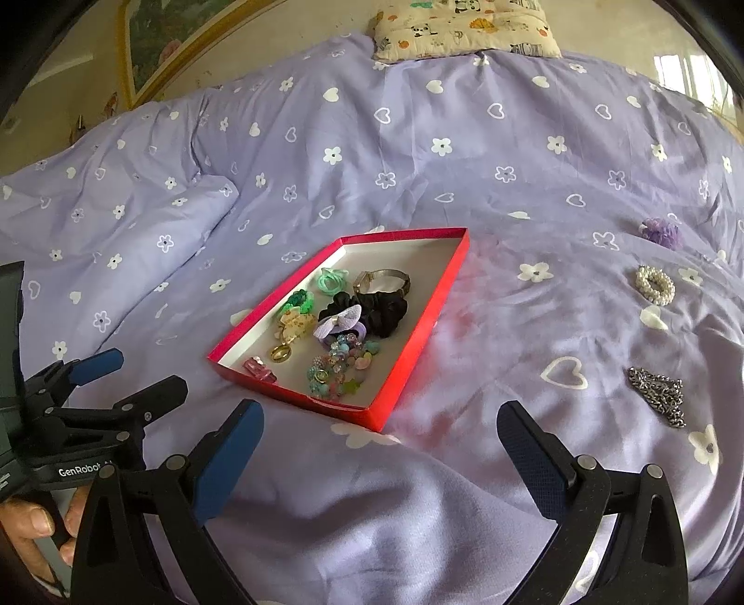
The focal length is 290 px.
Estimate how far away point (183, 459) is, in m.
0.061
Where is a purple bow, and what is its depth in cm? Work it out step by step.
Pixel: (349, 316)
Edges: (314, 335), (361, 313)
Apparent size = √((361 − 314)² + (335 − 313)²) = 52 px
Actual size ≈ 4.6 cm
Depth = focal length × actual size / apparent size = 290 × 4.6 / 52 = 25.7 cm
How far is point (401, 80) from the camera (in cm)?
45.5
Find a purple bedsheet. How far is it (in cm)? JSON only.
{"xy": [205, 196], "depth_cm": 62.2}
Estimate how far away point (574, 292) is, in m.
0.237
